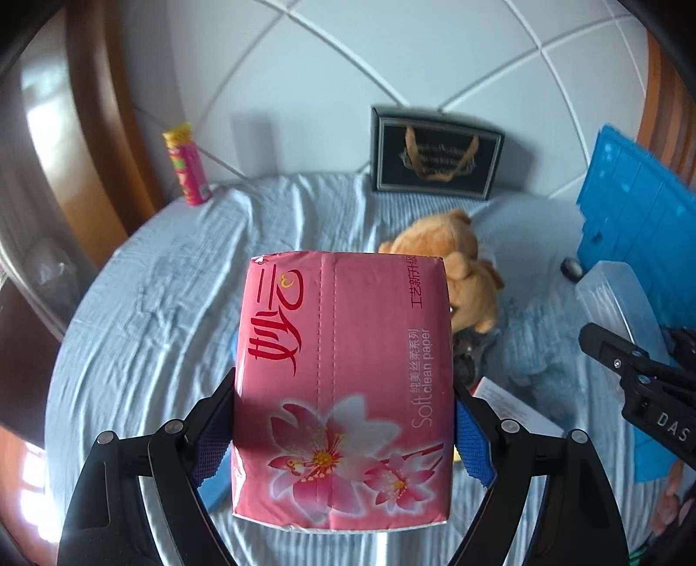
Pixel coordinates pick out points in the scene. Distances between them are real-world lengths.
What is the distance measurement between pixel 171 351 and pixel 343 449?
33.5 cm

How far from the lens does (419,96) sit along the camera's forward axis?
46.8 centimetres

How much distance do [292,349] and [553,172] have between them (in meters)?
0.859

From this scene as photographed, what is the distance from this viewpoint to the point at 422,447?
80mm

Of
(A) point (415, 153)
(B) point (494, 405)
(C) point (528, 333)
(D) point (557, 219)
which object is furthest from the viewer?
(D) point (557, 219)

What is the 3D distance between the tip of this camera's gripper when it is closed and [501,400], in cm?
21.6

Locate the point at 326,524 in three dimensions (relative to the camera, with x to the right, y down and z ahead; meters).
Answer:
(-0.006, 0.080, 0.069)

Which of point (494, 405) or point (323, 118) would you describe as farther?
point (323, 118)

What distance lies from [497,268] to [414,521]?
423 mm

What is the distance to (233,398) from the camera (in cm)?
9.0

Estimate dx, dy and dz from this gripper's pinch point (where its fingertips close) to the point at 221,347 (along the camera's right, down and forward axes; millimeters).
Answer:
(-159, 31, 190)

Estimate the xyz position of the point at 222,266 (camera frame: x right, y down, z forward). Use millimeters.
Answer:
(-203, -50, 416)

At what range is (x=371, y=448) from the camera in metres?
0.081

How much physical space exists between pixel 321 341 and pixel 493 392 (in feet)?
0.802

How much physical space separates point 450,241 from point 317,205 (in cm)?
31.6

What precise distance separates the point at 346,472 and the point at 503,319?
13.50 inches

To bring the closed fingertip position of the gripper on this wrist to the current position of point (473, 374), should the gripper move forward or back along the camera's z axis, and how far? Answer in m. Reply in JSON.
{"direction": "forward", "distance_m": 0.141}

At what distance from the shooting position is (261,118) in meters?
0.521

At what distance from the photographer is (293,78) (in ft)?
1.459

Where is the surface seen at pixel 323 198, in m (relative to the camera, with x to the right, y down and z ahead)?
(-0.042, -0.207, 0.537)

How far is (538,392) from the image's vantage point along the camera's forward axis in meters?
0.260

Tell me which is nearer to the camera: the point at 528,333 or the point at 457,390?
the point at 457,390

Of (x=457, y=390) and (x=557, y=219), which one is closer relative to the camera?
(x=457, y=390)

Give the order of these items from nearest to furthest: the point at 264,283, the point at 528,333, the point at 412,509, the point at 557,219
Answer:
the point at 412,509 → the point at 264,283 → the point at 528,333 → the point at 557,219

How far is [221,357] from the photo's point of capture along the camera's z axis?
1.019ft

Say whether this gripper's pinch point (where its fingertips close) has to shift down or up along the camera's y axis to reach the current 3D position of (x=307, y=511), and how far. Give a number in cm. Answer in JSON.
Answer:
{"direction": "down", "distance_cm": 4.0}

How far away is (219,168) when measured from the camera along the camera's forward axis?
619mm
